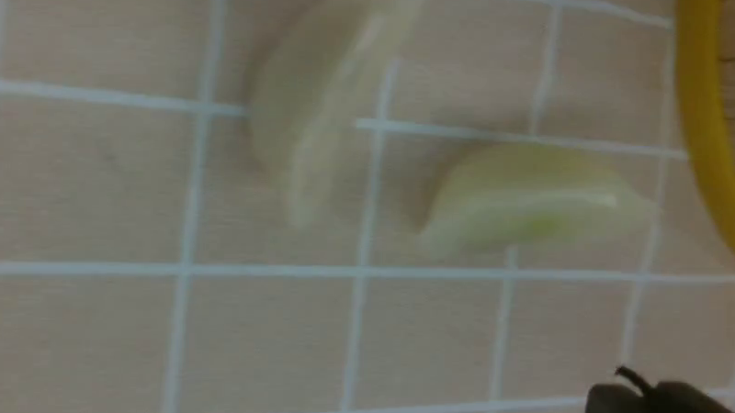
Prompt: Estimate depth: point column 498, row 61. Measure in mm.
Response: around 244 millimetres

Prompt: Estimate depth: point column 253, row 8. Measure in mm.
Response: around 210 millimetres

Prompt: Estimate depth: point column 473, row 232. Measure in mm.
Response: around 244 millimetres

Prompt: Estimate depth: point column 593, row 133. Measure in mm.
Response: around 261 millimetres

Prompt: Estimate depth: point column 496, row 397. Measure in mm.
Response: around 254 millimetres

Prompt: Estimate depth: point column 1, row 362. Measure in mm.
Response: around 188 millimetres

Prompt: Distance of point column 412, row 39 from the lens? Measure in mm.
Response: around 231 millimetres

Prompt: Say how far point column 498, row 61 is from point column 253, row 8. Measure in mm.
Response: around 75 millimetres

